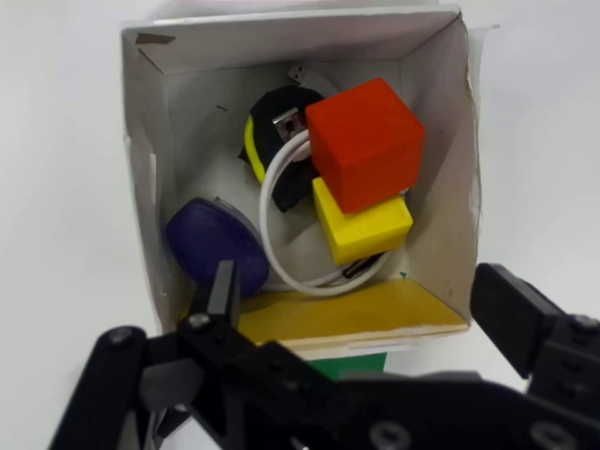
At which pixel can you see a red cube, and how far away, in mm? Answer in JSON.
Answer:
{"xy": [367, 144], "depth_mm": 229}

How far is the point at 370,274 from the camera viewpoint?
0.308 meters

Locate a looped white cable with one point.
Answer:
(265, 210)

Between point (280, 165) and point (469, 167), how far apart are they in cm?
11.1

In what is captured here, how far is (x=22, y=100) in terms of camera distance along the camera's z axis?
0.298m

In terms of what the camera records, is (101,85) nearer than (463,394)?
No

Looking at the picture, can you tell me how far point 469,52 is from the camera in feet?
0.749

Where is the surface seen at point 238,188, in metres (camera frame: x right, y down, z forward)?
(-0.046, -0.027, 0.318)

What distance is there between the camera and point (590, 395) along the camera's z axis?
8.6cm

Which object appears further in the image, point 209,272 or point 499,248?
point 499,248

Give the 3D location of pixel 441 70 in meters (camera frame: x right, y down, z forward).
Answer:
(0.082, -0.090, 0.256)

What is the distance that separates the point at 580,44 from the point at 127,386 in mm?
386

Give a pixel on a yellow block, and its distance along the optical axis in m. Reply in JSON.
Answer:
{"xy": [367, 232], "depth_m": 0.272}

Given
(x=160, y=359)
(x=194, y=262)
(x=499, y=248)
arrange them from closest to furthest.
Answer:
(x=160, y=359) < (x=194, y=262) < (x=499, y=248)

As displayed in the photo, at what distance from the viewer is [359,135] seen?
0.762 feet

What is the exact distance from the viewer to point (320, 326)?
259 millimetres

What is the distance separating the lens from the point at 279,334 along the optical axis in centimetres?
25.2

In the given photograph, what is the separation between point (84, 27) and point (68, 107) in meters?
0.058

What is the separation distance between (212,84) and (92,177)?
11.4 cm

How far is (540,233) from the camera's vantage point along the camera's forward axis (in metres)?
0.352
